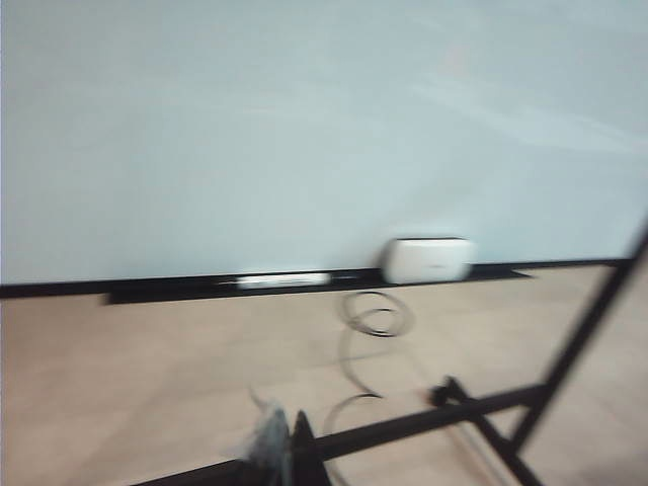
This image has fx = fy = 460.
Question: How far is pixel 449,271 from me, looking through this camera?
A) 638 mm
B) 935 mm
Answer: A)

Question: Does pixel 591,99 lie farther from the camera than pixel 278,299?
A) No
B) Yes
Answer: A)

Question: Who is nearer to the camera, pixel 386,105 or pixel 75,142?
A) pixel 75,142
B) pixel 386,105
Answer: A)

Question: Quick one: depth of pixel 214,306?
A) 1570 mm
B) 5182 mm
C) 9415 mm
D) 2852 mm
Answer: A)

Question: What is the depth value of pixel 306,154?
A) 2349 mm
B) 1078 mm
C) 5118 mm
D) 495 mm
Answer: D)

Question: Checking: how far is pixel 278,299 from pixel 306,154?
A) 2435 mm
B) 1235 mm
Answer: B)

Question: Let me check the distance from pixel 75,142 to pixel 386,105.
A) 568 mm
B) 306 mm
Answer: B)

